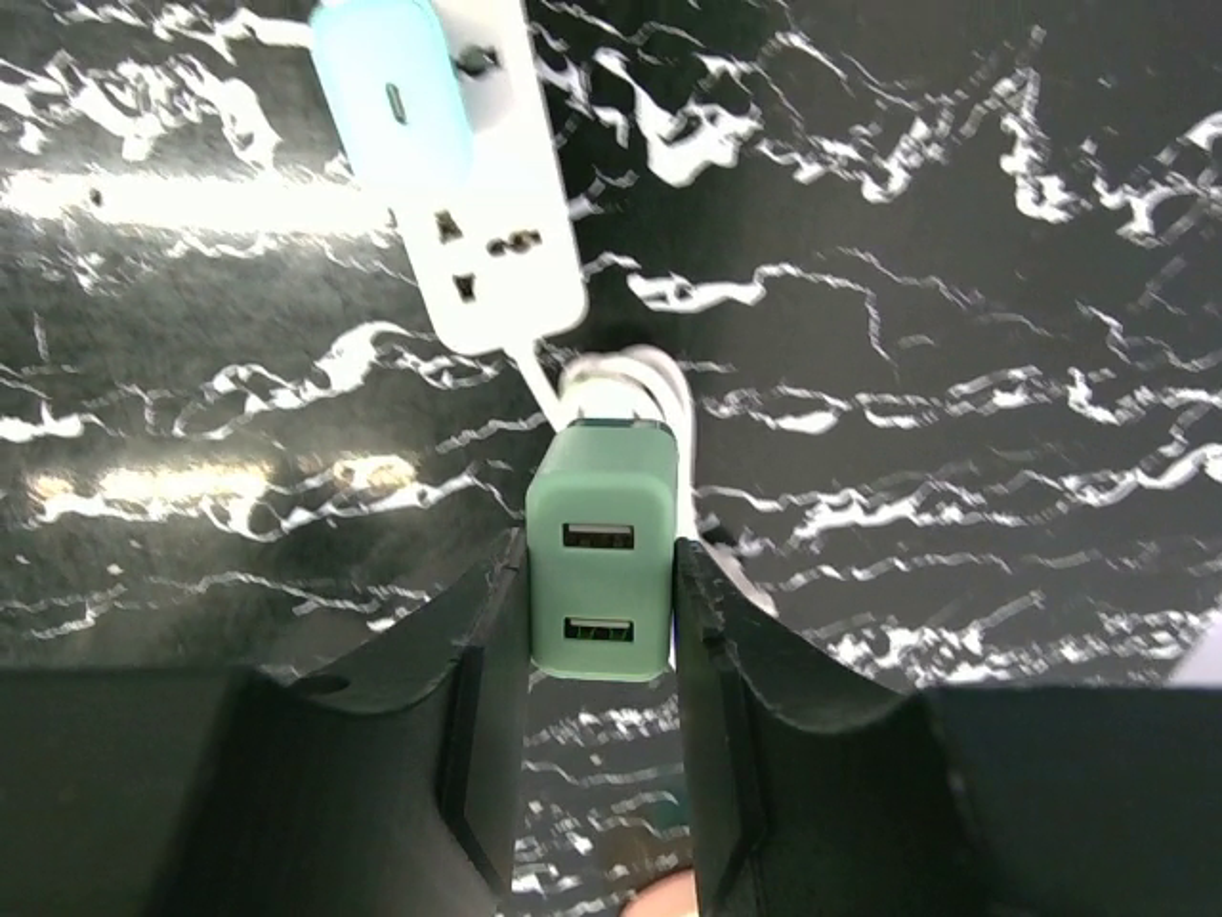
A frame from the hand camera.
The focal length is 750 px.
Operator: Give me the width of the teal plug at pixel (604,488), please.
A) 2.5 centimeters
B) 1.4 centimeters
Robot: A
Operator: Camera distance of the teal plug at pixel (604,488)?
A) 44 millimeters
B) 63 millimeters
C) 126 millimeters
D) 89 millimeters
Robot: C
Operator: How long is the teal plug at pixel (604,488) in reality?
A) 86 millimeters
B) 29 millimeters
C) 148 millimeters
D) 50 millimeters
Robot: D
